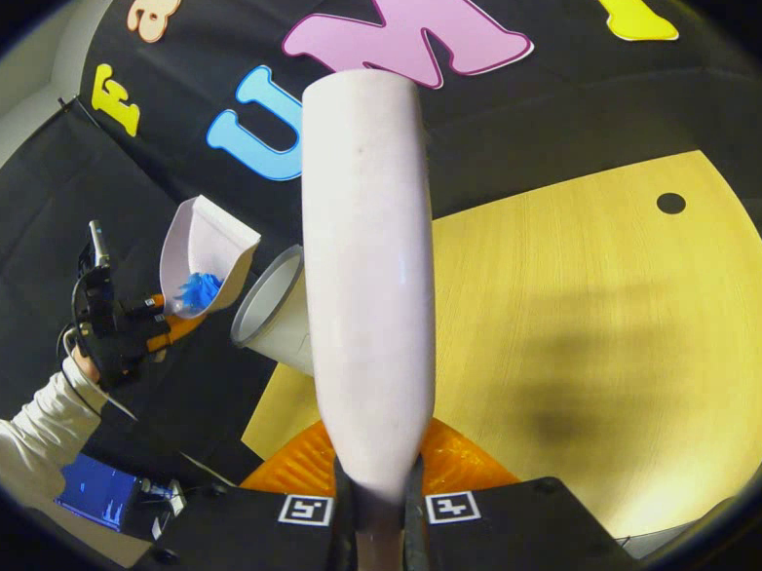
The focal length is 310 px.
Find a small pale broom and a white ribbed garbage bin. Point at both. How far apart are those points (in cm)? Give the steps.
Small pale broom: at (368, 277), depth ≈ 8.5 cm
White ribbed garbage bin: at (275, 316), depth ≈ 47.2 cm
Difference in the image plane ≈ 15.9 cm
Depth difference = 47.2 - 8.5 = 38.7 cm
Total distance = √(difference in the image plane² + depth difference²) = √(15.9² + 38.7²) = 41.8 cm
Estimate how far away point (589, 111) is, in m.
0.365
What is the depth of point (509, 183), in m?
0.583
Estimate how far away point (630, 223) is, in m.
0.365
